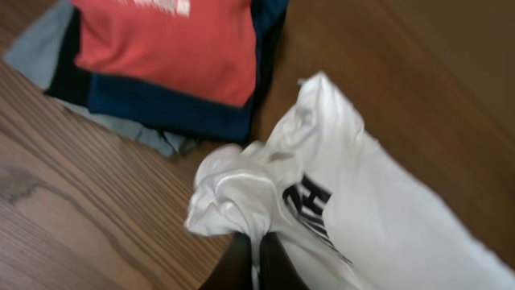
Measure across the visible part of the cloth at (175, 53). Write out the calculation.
Real size ≈ 16.4 cm
Endpoints: (79, 53), (254, 53)
Size in the image = 254 - 79 = 175 px
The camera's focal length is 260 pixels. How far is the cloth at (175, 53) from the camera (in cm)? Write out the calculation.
Distance from the camera = focal length * real size / size in the image = 260 * 16.4 / 175 = 24.4 cm
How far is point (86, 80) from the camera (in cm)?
31.7
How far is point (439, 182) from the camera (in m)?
0.491
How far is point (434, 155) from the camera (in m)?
0.497
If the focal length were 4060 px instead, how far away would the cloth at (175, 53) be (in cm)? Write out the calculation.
Distance from the camera = focal length * real size / size in the image = 4060 * 16.4 / 175 = 380.5 cm
